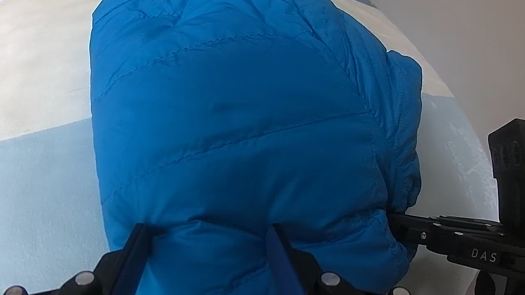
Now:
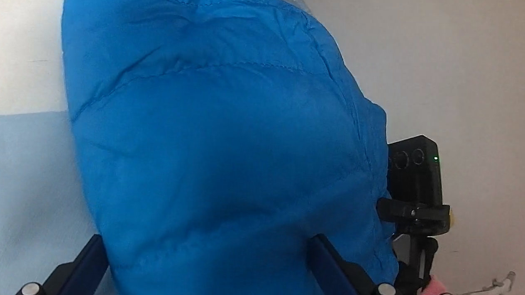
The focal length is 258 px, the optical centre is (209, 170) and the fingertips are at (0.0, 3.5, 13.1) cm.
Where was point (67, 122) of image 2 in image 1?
[91, 123]
